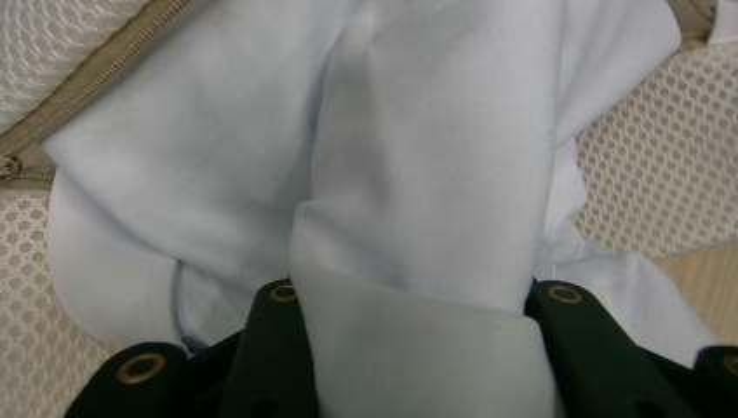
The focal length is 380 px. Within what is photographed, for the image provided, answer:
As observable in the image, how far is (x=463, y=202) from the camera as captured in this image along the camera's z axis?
0.067 meters

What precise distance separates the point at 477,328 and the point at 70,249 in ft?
0.333

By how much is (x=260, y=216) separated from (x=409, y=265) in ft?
0.161

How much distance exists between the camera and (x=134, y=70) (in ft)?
0.294

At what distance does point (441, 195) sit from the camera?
0.224ft

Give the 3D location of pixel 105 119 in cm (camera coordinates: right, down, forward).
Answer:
(-6.4, -2.2, 9.0)

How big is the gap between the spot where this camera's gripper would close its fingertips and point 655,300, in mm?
82

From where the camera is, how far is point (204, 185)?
0.324 ft

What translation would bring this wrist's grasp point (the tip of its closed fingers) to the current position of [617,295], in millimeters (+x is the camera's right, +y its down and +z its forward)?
(68, 19, 4)

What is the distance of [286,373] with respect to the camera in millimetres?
61

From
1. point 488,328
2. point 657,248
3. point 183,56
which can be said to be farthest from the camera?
point 657,248

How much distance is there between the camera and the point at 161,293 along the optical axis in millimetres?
98

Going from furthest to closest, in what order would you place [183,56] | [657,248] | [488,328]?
1. [657,248]
2. [183,56]
3. [488,328]

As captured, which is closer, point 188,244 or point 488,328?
point 488,328

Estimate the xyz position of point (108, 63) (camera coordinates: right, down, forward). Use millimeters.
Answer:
(-62, -35, 89)

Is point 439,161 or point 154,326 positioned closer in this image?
point 439,161

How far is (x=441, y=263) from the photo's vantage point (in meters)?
0.067

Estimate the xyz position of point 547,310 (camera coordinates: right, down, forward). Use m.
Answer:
(0.035, 0.020, 0.073)

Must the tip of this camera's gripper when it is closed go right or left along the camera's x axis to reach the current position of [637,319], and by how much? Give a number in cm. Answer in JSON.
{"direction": "right", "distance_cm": 7.2}

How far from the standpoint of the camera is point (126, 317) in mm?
97

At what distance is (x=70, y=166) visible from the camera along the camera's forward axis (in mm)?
90

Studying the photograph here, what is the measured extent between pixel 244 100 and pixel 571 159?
0.104 m

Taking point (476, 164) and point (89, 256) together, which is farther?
point (89, 256)

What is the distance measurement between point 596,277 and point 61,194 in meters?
0.155

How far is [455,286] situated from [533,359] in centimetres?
1.6

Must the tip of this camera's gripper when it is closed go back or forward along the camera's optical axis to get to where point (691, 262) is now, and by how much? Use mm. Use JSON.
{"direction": "forward", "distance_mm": 49}

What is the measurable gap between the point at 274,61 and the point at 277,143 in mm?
20
